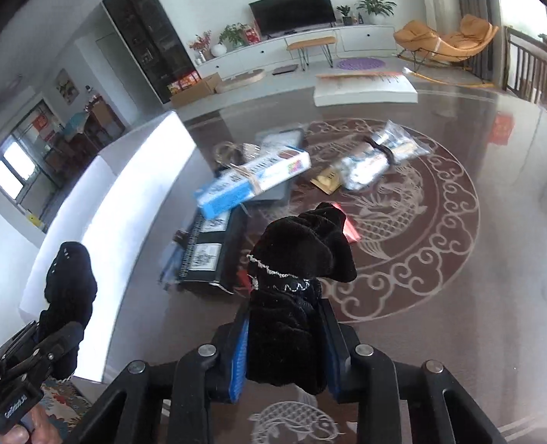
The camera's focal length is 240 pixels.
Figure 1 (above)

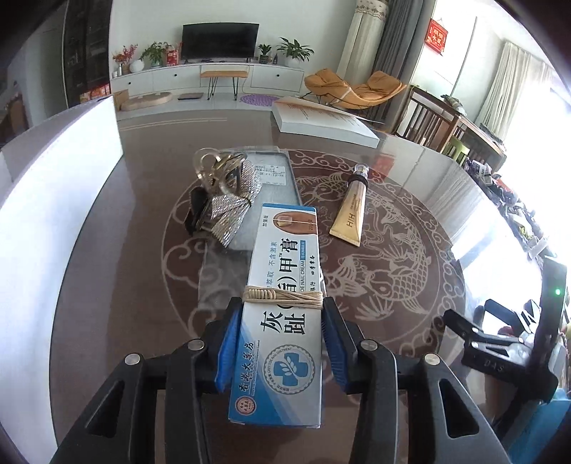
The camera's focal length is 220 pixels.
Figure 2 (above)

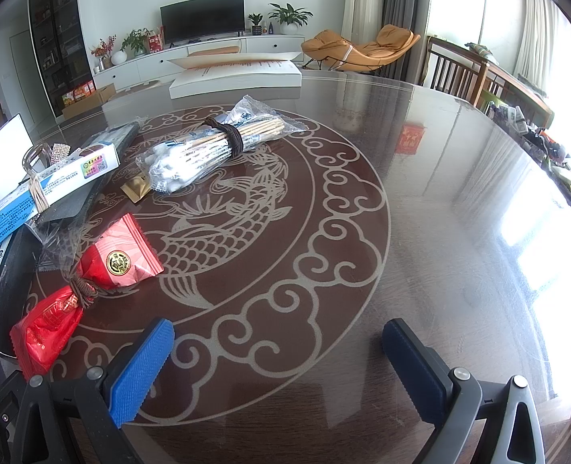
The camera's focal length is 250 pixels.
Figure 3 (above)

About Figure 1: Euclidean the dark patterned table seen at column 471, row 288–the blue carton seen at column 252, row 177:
26 centimeters.
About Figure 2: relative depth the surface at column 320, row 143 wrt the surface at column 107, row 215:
17 centimeters.
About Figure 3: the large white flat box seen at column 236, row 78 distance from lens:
32 centimeters.
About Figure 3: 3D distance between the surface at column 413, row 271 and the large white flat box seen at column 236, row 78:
35 centimeters.
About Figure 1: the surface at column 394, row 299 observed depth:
18 centimeters.
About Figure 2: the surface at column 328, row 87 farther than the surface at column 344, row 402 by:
138 centimeters.
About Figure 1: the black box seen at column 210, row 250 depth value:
24 centimeters.
